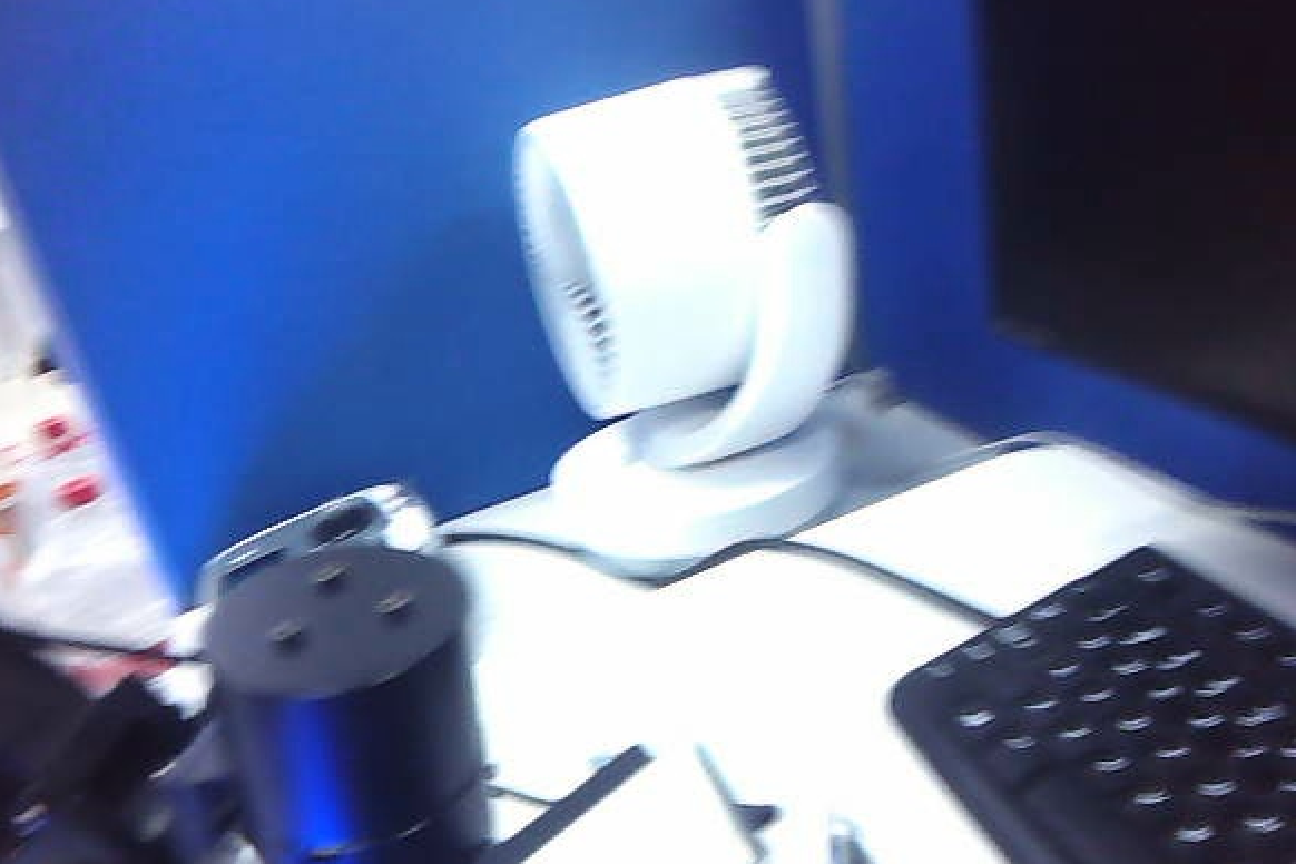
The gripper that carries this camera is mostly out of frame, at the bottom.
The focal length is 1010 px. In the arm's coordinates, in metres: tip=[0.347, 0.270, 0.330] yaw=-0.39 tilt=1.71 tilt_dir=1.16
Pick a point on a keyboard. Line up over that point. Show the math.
Keyboard: pixel (1134, 733)
Where the gripper would land: below the image
Error right in the image ≈ 0.163 m
Error up in the image ≈ 0.242 m
Image right, in the arm's axes = (cos(yaw), sin(yaw)) = (cos(-0.39), sin(-0.39)) = (0.925, -0.380)
Image up, in the arm's axes = (-sin(yaw), cos(yaw)) = (0.380, 0.925)
Move = error right * image right + error up * image up = 0.163 * (0.925, -0.380) + 0.242 * (0.380, 0.925) = (0.243, 0.162) m
New position = tip + move = (0.347, 0.270) + (0.243, 0.162) = (0.590, 0.432) m
Length of the move = sqrt(0.243^2 + 0.162^2) = 0.292 m
Lined up before the move (within 0.02 m)? 0.292 >= 0.02, so no
